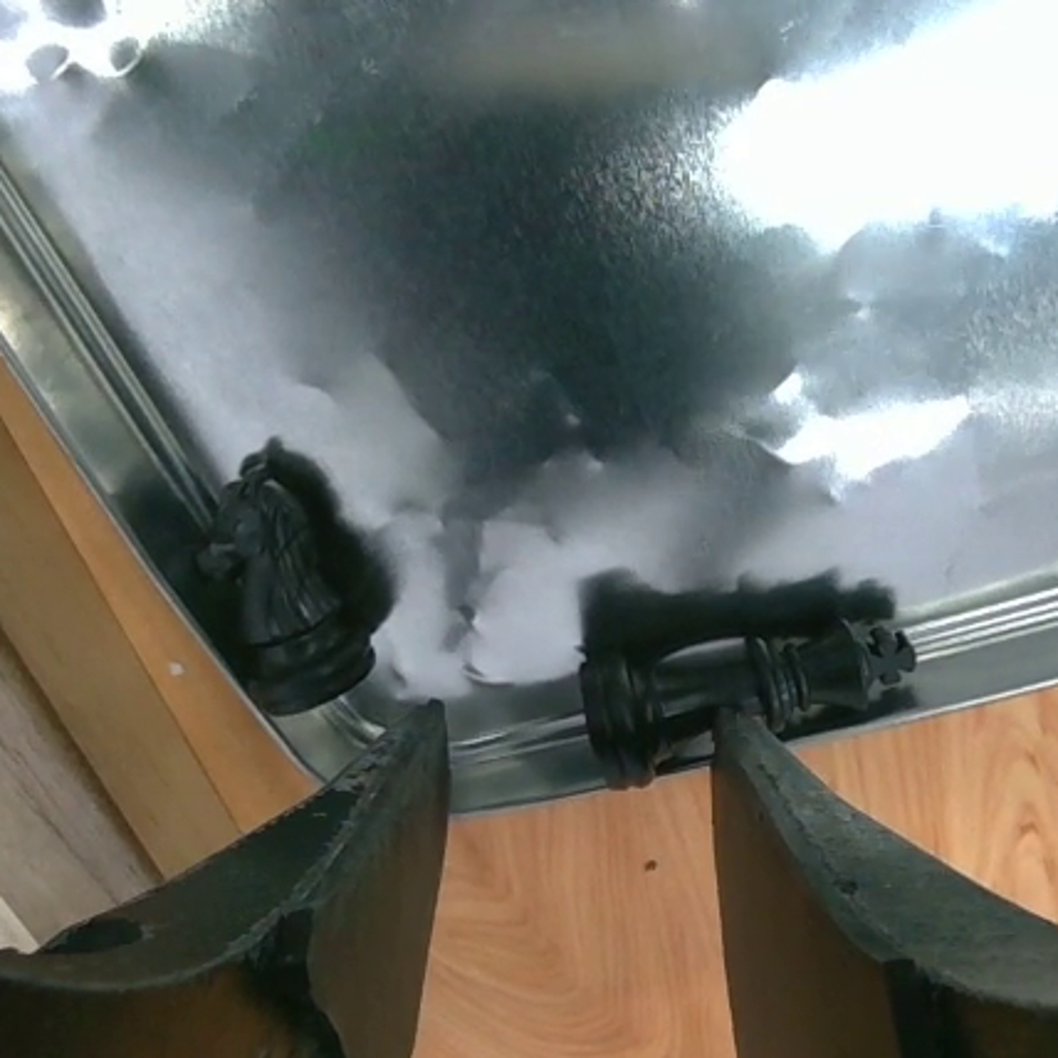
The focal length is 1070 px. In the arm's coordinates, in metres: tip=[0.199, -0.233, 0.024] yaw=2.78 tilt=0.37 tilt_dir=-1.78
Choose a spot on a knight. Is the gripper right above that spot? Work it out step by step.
Knight: at (287, 582)
Going straight down, the gripper lands at: (580, 722)
Offset right in the picture: about -0.039 m
Offset up in the picture: about 0.019 m
Picture right, in the arm's axes = (cos(yaw), sin(yaw)) = (cos(2.78), sin(2.78)) = (-0.935, 0.354)
Picture up, in the arm's axes = (-sin(yaw), cos(yaw)) = (-0.354, -0.935)
Move = offset right * picture right + offset up * picture up = -0.039 * (-0.935, 0.354) + 0.019 * (-0.354, -0.935) = (0.030, -0.032) m
Goal = tip + move = (0.199, -0.233) + (0.030, -0.032) = (0.229, -0.265) m
Length of the move = sqrt(0.030^2 + (-0.032)^2) = 0.044 m
Lined up (within 0.02 m)? 0.044 >= 0.02, so no
